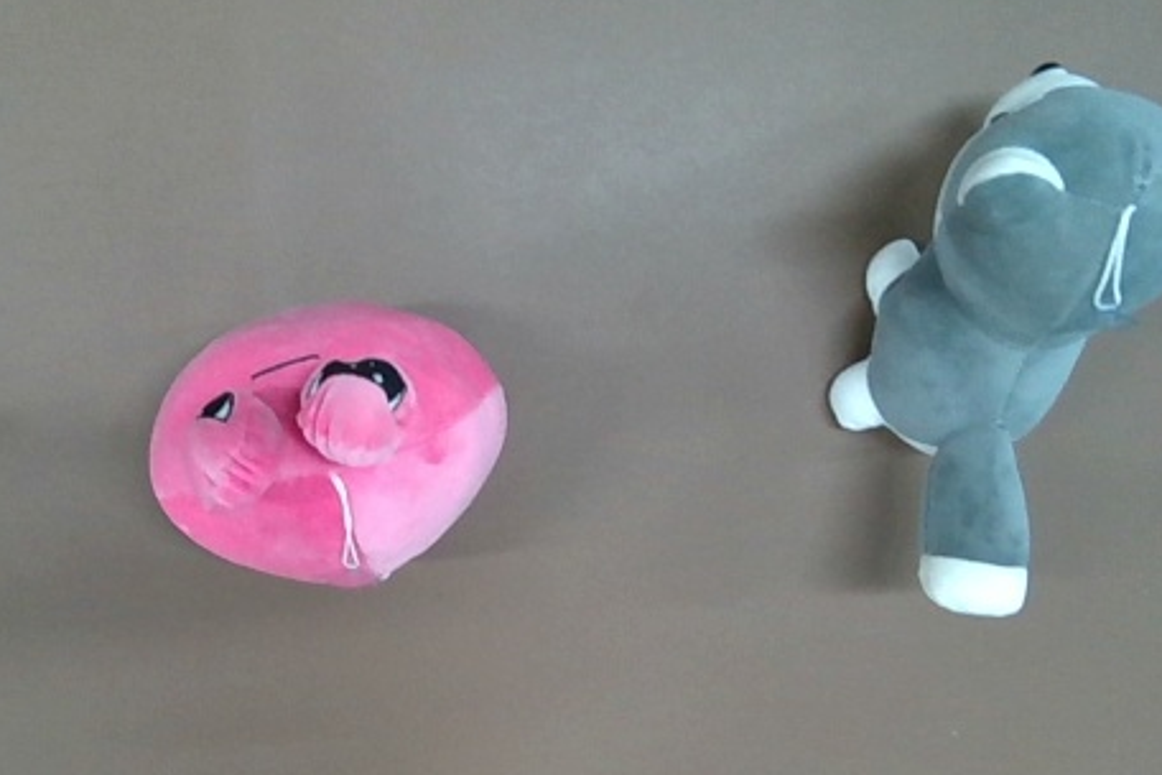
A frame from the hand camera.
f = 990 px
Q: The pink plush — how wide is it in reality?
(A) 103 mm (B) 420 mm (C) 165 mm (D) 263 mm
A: C
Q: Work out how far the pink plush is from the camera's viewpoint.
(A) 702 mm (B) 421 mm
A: B
